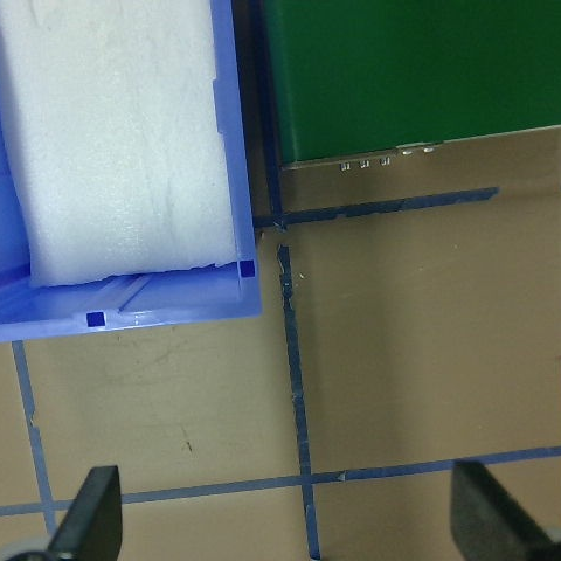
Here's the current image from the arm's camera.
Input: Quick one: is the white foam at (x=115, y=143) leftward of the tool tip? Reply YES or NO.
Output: YES
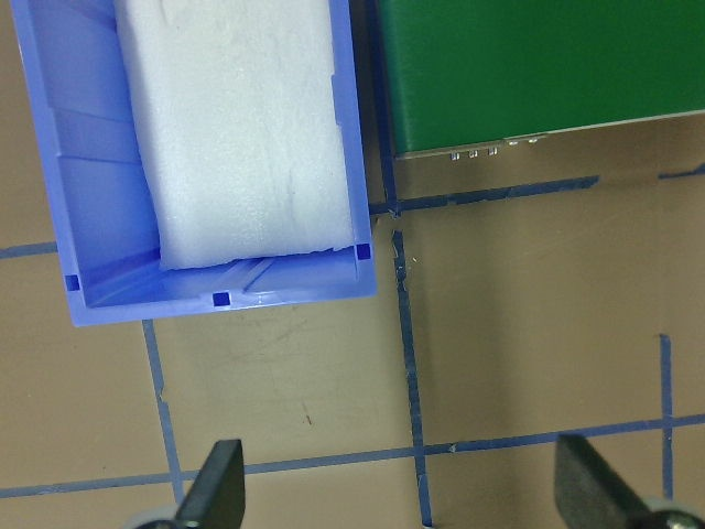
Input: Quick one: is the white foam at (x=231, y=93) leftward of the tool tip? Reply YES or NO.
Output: YES
